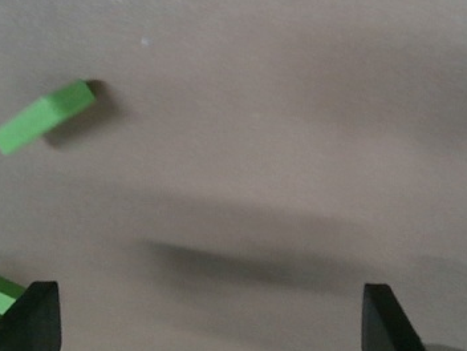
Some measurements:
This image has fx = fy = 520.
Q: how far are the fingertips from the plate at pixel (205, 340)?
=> There isn't a plate in this view.
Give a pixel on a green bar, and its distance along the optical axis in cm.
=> (43, 118), 16.3 centimeters
